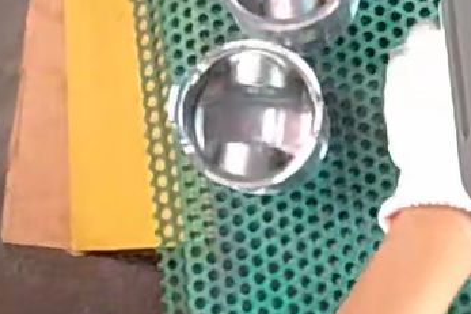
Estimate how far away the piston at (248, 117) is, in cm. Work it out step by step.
Edges: (167, 114), (328, 114)
Real size: about 10.6 cm
Size in the image = 328 - 167 = 161 px
Focal length: about 810 px
Depth = focal length * real size / size in the image = 810 * 10.6 / 161 = 53.3 cm
